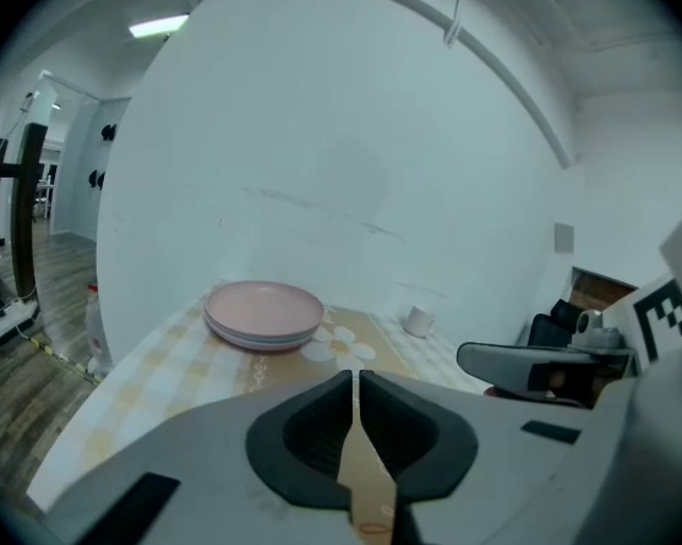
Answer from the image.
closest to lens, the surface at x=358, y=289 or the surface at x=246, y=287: surface at x=246, y=287
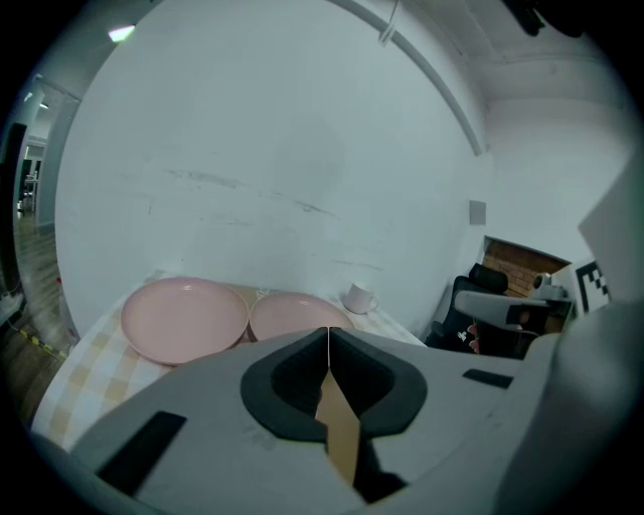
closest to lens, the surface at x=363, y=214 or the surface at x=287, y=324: surface at x=287, y=324
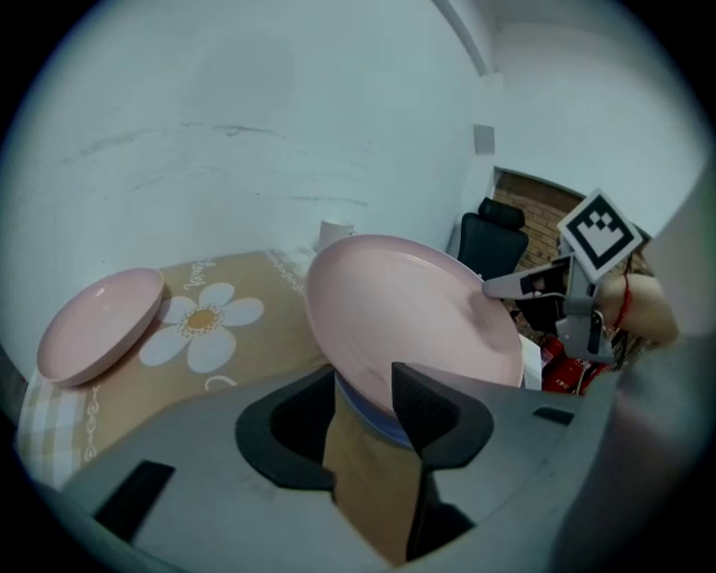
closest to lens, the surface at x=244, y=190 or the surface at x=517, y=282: surface at x=517, y=282
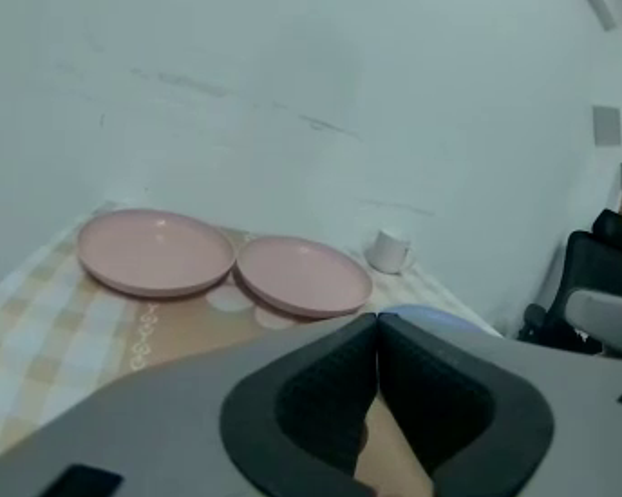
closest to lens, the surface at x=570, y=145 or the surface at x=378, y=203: surface at x=378, y=203
